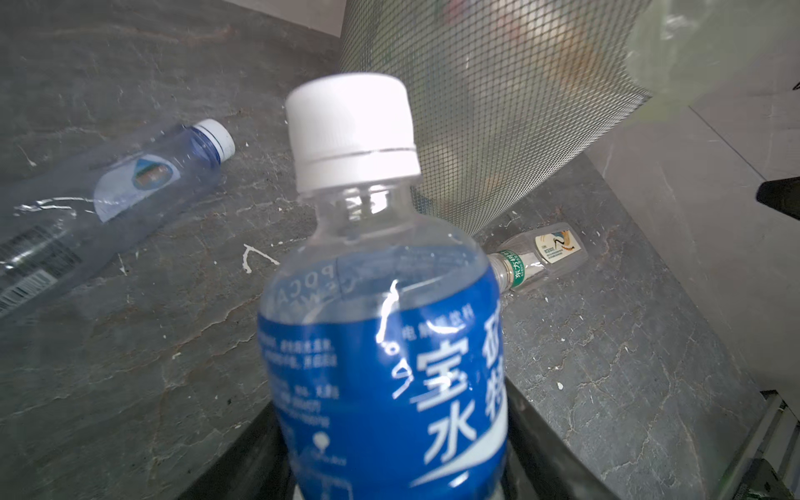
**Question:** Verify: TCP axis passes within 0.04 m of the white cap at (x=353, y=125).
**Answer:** No.

